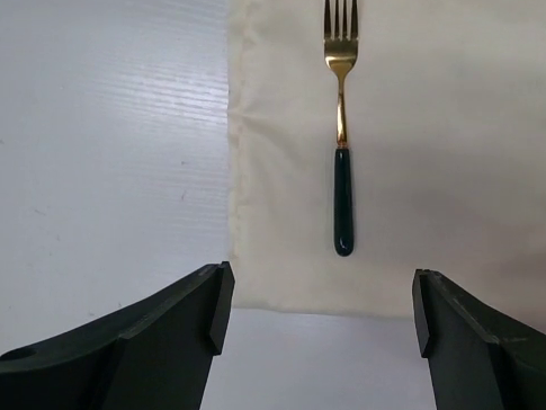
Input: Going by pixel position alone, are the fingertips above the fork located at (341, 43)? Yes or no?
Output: No.
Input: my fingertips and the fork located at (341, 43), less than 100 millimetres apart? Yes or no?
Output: No.
